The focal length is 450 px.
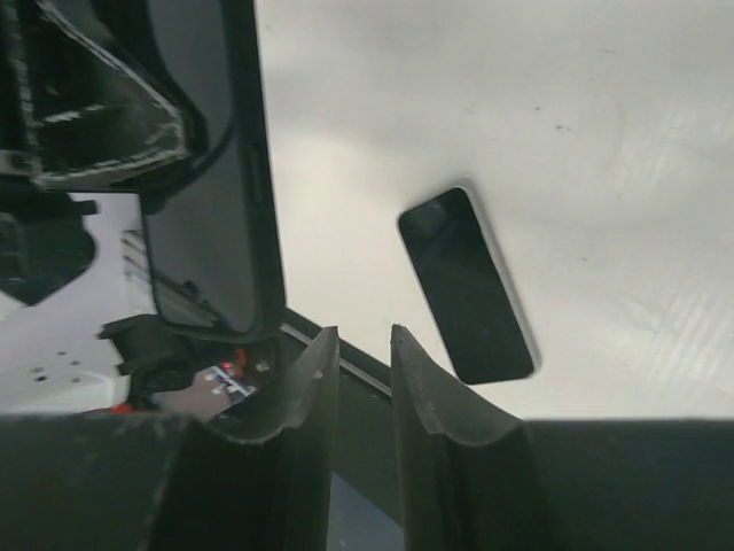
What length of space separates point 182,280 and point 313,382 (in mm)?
92

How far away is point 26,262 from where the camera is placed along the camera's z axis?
270mm

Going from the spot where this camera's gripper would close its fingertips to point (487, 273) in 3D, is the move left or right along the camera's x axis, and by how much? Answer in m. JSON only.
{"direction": "right", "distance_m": 0.085}

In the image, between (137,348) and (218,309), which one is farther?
(137,348)

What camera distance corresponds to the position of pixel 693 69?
0.221m

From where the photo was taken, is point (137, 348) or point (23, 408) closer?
point (23, 408)

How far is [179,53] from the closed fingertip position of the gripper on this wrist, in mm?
114

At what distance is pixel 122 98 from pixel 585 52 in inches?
9.35

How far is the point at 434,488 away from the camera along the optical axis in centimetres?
6.4

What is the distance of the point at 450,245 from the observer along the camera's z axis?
1.077 feet

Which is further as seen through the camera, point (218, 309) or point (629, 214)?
point (629, 214)

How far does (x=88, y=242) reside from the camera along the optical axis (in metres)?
0.295

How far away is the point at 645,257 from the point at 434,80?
180mm

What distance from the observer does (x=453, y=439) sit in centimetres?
5.9

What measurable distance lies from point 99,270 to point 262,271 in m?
0.733

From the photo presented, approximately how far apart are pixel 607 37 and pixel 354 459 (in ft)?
1.375

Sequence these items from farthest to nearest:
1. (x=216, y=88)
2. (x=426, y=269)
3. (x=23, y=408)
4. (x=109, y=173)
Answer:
1. (x=23, y=408)
2. (x=426, y=269)
3. (x=109, y=173)
4. (x=216, y=88)

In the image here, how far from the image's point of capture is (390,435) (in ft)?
1.399

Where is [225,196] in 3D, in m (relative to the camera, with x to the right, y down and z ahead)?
(-0.046, -0.027, 0.142)

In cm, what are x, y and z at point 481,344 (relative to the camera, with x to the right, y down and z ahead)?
(8.4, 4.7, 33.3)

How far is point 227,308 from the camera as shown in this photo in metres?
0.149

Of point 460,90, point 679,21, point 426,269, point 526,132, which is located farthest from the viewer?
point 426,269

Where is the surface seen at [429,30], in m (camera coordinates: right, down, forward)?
(0.042, -0.173, 0.306)

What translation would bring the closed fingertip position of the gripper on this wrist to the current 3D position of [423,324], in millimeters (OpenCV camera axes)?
(47, 18, 222)

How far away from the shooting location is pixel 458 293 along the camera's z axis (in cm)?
33.4

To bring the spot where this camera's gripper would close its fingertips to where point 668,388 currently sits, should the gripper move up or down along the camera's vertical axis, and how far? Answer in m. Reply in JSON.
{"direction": "down", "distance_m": 0.046}

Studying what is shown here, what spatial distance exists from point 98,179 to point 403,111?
0.224 meters
